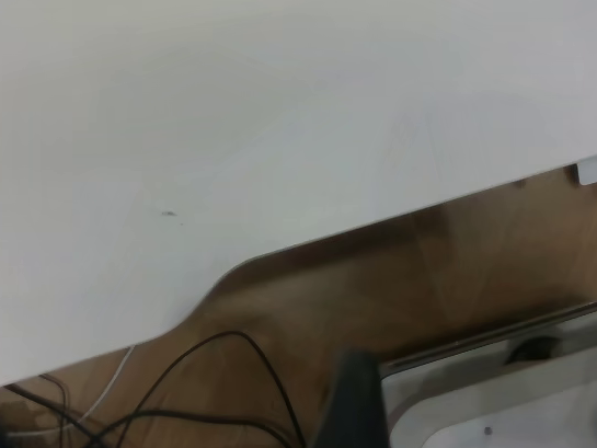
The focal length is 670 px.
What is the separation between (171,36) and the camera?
35.5 centimetres

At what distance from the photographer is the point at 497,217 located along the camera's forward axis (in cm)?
43.3

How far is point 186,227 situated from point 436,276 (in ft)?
0.56

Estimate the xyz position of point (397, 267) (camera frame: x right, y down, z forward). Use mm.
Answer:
(62, 28, 424)

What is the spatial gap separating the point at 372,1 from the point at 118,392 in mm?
276

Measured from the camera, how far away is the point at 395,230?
423 millimetres

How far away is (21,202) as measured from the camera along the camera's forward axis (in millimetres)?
337

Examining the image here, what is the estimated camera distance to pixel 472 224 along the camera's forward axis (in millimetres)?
430

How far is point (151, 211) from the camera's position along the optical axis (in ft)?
1.12

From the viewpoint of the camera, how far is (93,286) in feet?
1.09

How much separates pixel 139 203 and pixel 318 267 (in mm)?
128

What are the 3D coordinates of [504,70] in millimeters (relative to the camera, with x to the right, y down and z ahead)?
(112, -83, 370)

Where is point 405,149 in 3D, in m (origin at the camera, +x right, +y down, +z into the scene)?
(0.057, -0.040, 0.358)

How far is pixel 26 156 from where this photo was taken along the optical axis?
0.34 meters

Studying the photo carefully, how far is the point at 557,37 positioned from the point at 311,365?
0.24 metres

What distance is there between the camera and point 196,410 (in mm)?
419

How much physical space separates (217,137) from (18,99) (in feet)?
0.33

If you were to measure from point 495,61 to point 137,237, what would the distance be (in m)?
0.21
